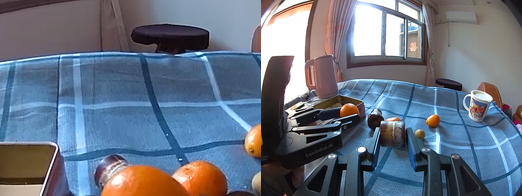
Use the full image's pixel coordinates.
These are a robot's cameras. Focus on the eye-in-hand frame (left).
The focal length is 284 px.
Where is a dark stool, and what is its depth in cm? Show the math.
Pixel: (170, 37)
Endpoints: (130, 35), (208, 42)
Apparent size = √((208 - 130)² + (42 - 35)²) = 78 px
Real size ≈ 59.1 cm
Depth = focal length × real size / apparent size = 284 × 59.1 / 78 = 215.2 cm
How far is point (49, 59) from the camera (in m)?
0.42
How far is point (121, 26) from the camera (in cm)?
233.5
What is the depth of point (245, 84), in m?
0.44
